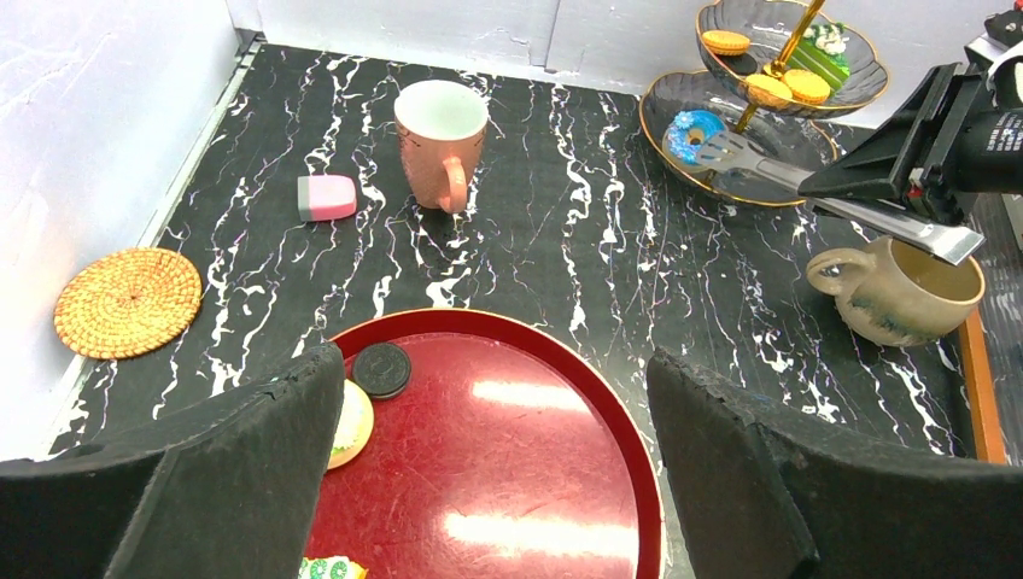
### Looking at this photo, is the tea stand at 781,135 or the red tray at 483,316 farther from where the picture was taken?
The tea stand, I'd say.

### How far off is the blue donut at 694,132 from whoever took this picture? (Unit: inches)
22.1in or so.

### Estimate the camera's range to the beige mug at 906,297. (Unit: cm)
Depth: 43.9cm.

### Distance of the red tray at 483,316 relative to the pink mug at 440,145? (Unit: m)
Estimated: 0.149m.

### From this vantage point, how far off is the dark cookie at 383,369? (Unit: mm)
Maybe 407mm.

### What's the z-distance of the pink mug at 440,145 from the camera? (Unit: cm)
The camera is 44.0cm from the pink mug at 440,145.

